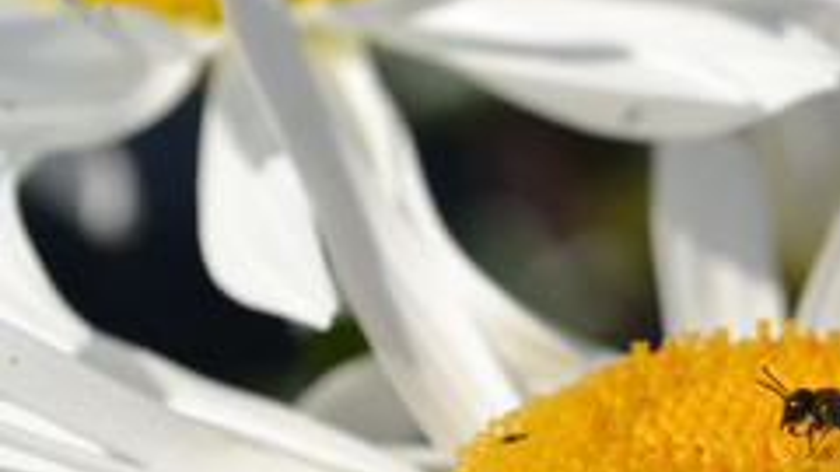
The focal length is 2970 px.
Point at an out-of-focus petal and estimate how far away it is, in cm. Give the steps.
Location: (428, 229)
Endpoints: (316, 50), (554, 389)
Span in the image = sqrt((554 - 316)**2 + (389 - 50)**2) = 414 px
True span ~ 1.7 cm
Distance from the camera = focal length * true span / span in the image = 2970 * 1.7 / 414 = 12.2 cm
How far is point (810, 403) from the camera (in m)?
0.105
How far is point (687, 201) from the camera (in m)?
0.128
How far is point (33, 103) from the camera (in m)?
0.119
